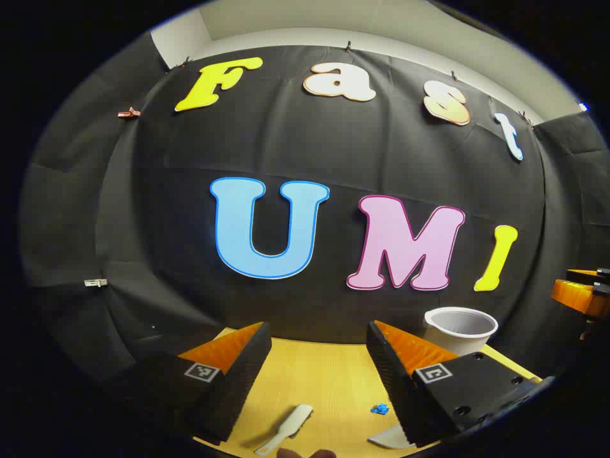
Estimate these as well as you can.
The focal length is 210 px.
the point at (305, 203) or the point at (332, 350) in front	The point at (305, 203).
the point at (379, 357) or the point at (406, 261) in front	The point at (379, 357).
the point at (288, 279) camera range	57.2 centimetres.
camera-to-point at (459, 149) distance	47.3 centimetres.
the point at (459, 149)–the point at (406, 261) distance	45.8 centimetres.
